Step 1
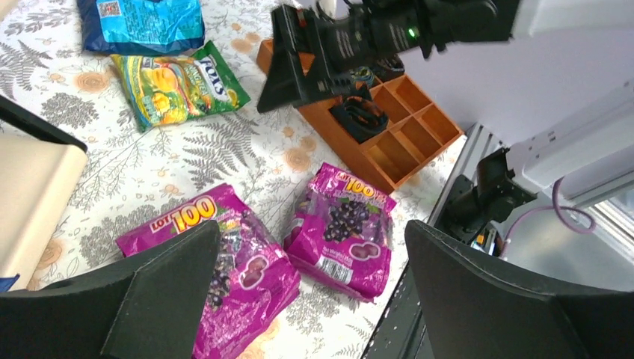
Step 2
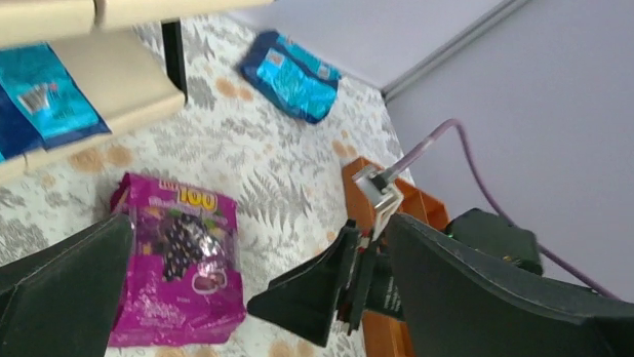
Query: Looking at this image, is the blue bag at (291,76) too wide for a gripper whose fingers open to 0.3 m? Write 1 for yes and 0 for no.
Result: 0
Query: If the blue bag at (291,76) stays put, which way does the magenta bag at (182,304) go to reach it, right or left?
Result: right
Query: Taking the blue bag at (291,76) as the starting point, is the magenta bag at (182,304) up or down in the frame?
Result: down
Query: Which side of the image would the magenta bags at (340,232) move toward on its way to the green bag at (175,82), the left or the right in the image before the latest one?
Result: left
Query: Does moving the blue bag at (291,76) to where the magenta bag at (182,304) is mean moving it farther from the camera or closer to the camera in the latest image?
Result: closer
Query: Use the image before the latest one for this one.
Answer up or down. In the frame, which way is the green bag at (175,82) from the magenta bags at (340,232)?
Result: up
